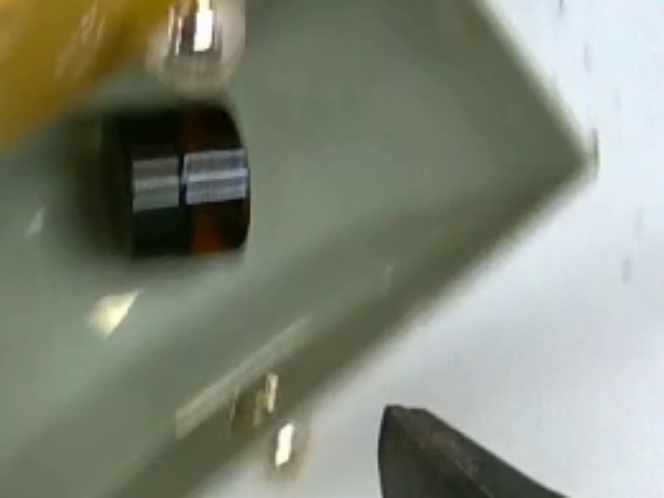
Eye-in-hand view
Depth to pixel (111, 271), please. [cm]
=> 29.7 centimetres
Find the distance between the small black jar seen at (180, 182) and the camera. [cm]
=> 26.4 centimetres
Need to know if pixel (47, 343) is further from the camera than pixel (358, 455). True or false?
=> False
Camera distance of the grey drawer seen at (409, 80) (cm)?
=> 30.8 centimetres
Pixel (220, 223) or pixel (307, 144): which one is farther away from the camera?
=> Pixel (307, 144)
What depth would a depth sensor at the camera report for pixel (57, 284) (cm)?
=> 28.9 centimetres
What distance is there between the grey drawer seen at (409, 80) and the small black jar seen at (180, 182) (cm)?
=> 8.3 centimetres
Please give distance of pixel (220, 223) from pixel (190, 323). [cm]
=> 4.6 centimetres
